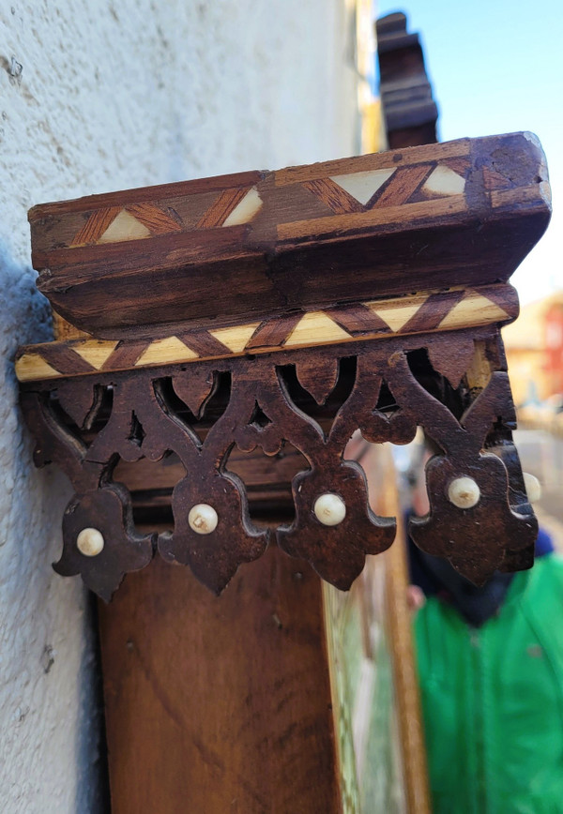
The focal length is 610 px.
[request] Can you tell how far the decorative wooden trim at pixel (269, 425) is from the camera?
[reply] roughly 0.168 m
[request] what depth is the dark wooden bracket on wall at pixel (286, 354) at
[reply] roughly 0.168 m
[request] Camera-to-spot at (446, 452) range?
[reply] roughly 0.160 m
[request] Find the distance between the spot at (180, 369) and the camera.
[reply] roughly 0.173 m
